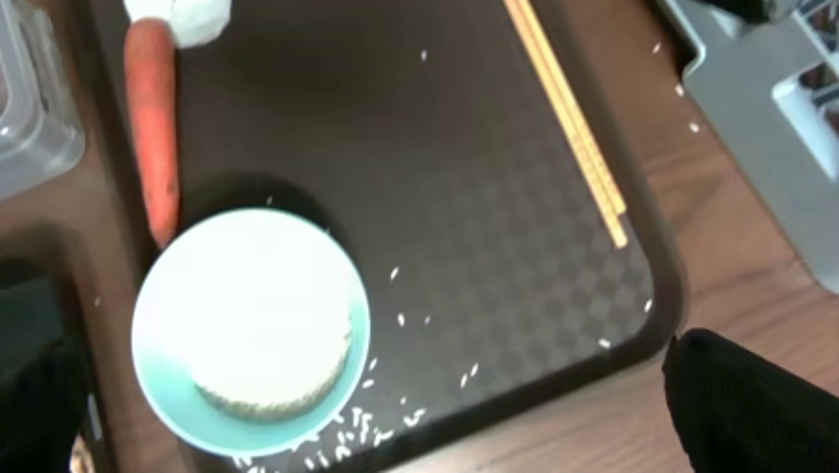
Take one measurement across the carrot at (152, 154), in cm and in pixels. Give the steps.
True size ~ 13.3 cm
Edges: (148, 19), (156, 240)
Size in the image = sqrt((156 - 148)**2 + (240 - 19)**2) = 221 px
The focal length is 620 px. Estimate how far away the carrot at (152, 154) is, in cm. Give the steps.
Distance from the camera = focal length * true size / size in the image = 620 * 13.3 / 221 = 37.3 cm
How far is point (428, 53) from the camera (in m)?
0.397
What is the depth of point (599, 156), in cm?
38.2
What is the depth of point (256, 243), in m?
0.333
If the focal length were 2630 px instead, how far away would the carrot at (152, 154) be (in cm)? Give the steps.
Distance from the camera = focal length * true size / size in the image = 2630 * 13.3 / 221 = 158.3 cm
